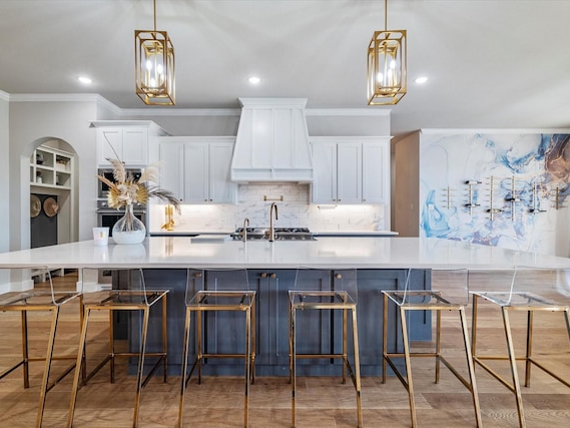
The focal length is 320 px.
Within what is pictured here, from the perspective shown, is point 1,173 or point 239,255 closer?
point 239,255

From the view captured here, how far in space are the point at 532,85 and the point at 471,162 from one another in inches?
95.0

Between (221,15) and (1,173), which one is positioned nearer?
(221,15)

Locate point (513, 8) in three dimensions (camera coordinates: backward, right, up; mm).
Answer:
(-2700, 1871, 1684)

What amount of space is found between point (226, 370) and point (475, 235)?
6.09 meters

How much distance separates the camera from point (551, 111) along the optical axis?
5.43 m

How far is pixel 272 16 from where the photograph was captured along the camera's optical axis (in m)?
2.79

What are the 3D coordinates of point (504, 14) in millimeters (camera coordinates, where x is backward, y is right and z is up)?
(-2778, 1850, 1682)

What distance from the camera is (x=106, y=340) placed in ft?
9.52

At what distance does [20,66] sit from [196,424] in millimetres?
4301

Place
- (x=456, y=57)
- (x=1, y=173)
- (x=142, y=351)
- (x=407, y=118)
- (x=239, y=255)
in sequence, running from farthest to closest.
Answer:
(x=407, y=118) > (x=1, y=173) > (x=456, y=57) > (x=239, y=255) > (x=142, y=351)

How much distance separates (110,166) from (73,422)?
11.7ft

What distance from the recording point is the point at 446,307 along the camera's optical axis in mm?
1896

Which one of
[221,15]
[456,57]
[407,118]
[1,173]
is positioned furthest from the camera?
[407,118]

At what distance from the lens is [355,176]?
5.16 m

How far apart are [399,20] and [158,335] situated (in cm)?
323

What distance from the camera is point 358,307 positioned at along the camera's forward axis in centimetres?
230

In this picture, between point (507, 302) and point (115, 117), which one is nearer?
point (507, 302)

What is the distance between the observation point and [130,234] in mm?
2673

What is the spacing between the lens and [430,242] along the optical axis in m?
2.93

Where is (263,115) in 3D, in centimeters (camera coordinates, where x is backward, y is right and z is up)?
(-491, -32, 149)

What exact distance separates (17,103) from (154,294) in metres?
4.47

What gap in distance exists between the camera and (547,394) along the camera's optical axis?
216cm
